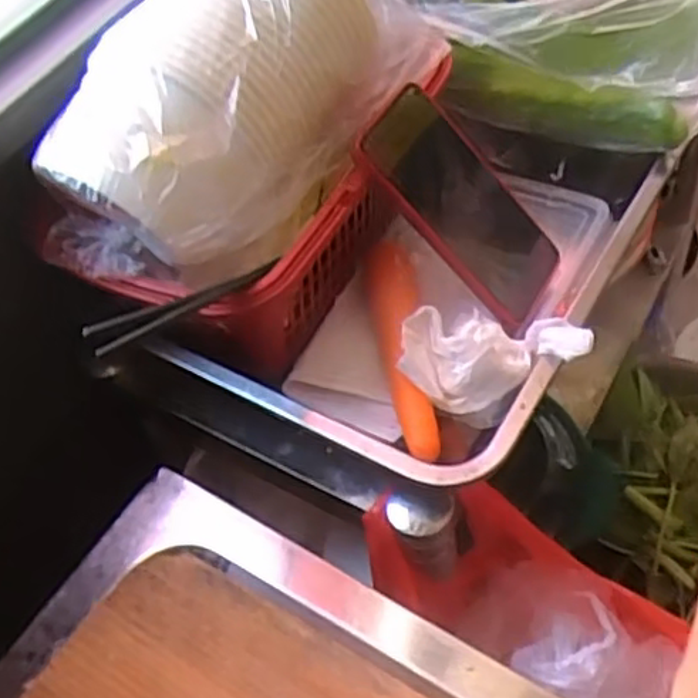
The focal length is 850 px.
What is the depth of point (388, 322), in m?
0.52
